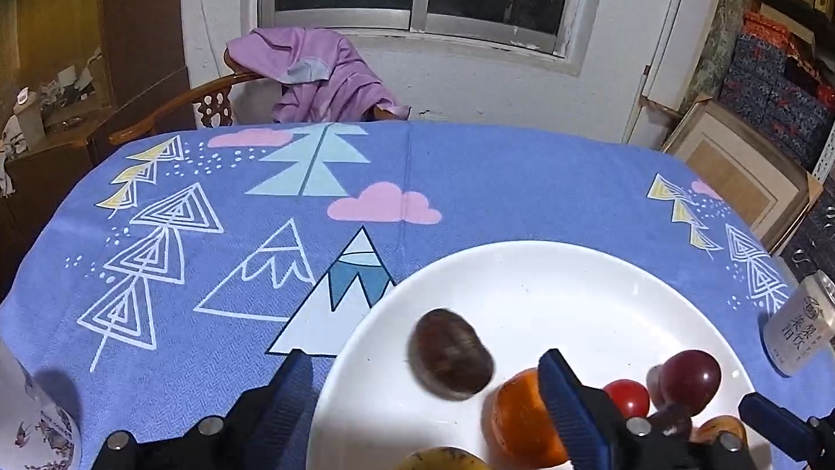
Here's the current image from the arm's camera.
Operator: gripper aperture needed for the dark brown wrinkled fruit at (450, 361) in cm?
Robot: roughly 3.5 centimetres
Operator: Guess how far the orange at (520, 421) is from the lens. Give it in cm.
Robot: Around 12.8 centimetres.
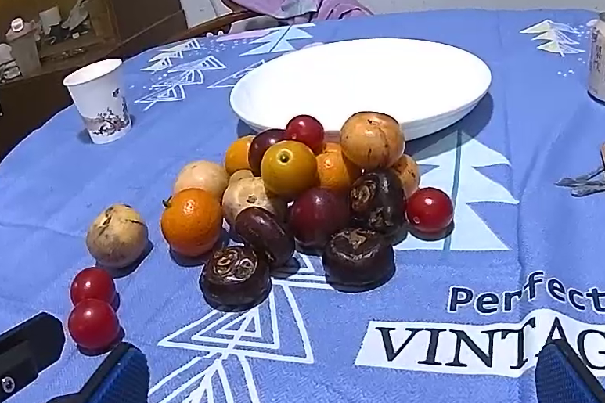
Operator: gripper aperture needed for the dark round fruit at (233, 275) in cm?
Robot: roughly 4.3 centimetres
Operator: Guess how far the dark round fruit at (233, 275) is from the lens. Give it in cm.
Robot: Around 27.6 centimetres.
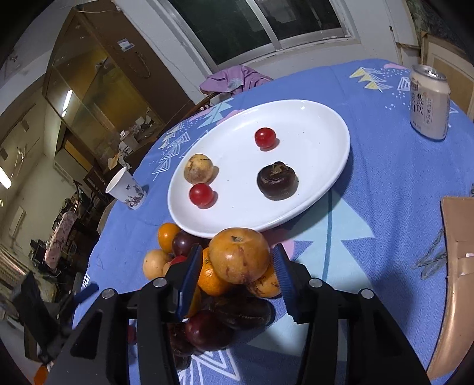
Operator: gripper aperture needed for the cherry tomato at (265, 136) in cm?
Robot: roughly 3.0 centimetres
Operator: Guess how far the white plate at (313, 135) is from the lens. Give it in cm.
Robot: Around 22.3 centimetres.
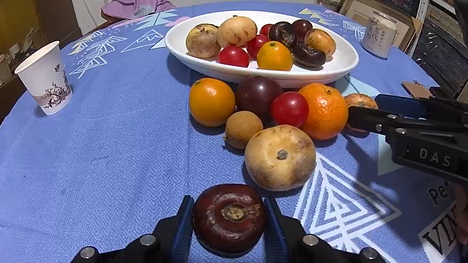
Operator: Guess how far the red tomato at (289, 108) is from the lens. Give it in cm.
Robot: Around 13.2 centimetres.
